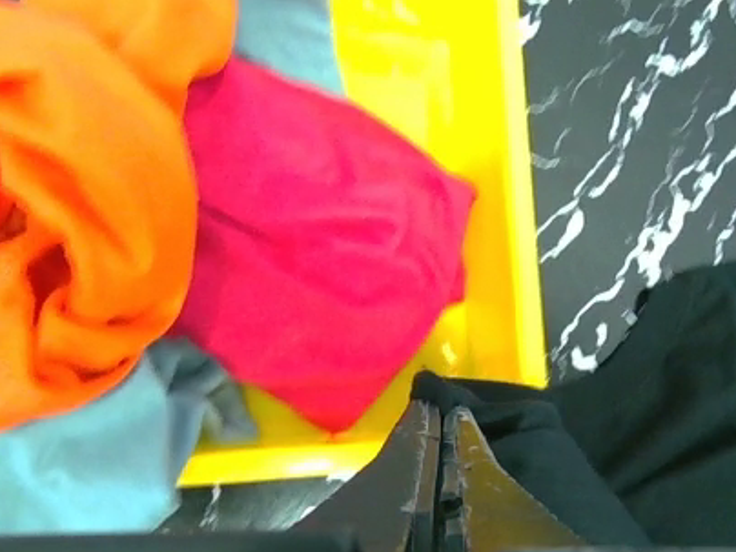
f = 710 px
- the spot at pixel (562, 181) rearward offset from the spot at pixel (439, 261): 68mm
- the bin @ (496, 95) / the spot at pixel (558, 79) distance: 95mm
- distance from camera to the bin @ (496, 95): 359mm
- closer to viewer the spot at pixel (99, 144) vs the spot at pixel (640, 112): the spot at pixel (99, 144)
- true distance the spot at pixel (640, 112) to the spot at pixel (17, 265): 367mm
- the spot at pixel (558, 79) camera depth: 433mm
- range to the spot at pixel (17, 265): 222mm
- the spot at pixel (172, 334) distance to camera: 306mm
